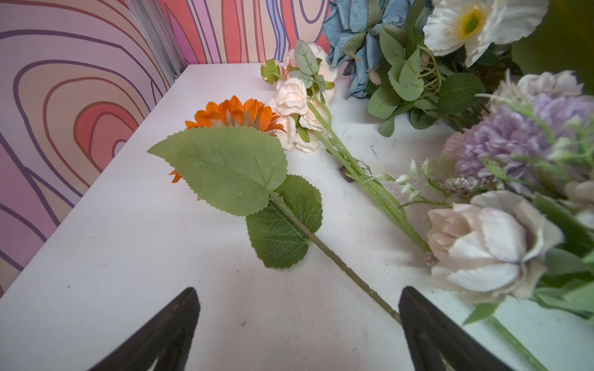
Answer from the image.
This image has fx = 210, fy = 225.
In camera terms, does the TCP go up or down to point at the green stem at pixel (506, 335)?
In the picture, down.
In camera terms, does the TCP go up or down to point at the green leaf at pixel (230, 163)?
In the picture, up.
How far should you strafe to line up with the green leaf at pixel (230, 163)? [meters]
It comes to 0.052 meters left.
Tell me whether the green stem at pixel (506, 335) is left or right of the end effector.
From what I can see, right.
What distance along the pointing axis separates the jaws from the green leaf at pixel (230, 163)? [meters]
Close to 0.091 meters.
Ignoring left-right and up-down, how far ahead of the fingers along the gripper's pointing direction is the green stem at pixel (506, 335)? [meters]
Roughly 0.012 meters ahead of the tips.
